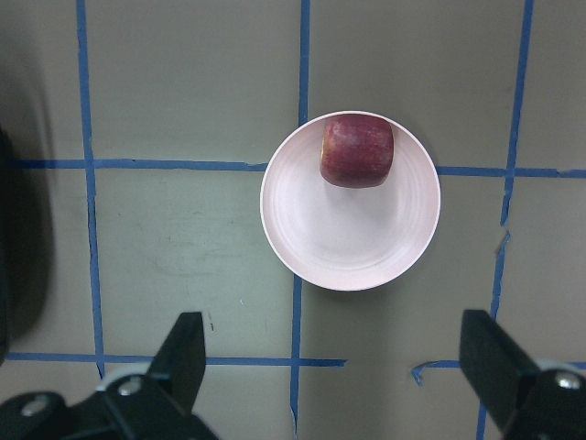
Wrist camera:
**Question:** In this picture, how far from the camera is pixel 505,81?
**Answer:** 47.4 centimetres

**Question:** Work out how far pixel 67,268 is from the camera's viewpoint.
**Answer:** 50.2 centimetres

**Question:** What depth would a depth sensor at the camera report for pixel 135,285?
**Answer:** 50.7 centimetres

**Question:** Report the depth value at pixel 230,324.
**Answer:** 51.7 centimetres

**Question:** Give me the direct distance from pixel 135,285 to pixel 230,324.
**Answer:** 12.1 centimetres

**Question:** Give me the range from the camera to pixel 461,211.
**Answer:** 49.8 centimetres

